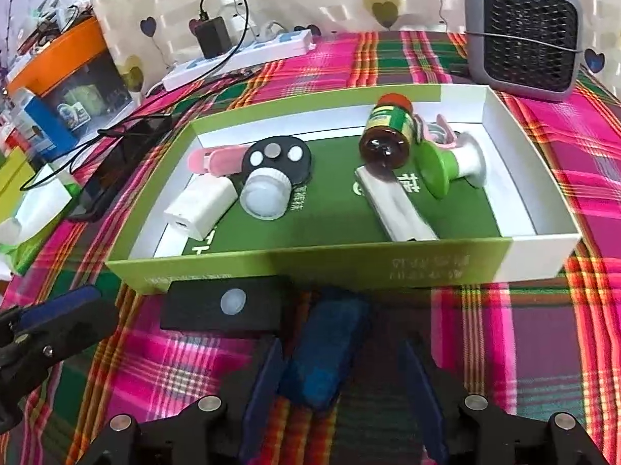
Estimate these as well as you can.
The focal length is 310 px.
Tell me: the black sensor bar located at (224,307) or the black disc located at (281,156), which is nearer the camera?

black sensor bar

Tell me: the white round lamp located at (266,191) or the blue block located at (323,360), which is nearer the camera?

blue block

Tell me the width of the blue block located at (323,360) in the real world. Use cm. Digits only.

2.4

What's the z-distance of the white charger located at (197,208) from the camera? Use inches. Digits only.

6.6

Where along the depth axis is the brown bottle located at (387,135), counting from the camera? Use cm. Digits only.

16.7

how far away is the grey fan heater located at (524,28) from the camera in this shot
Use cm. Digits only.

17.7

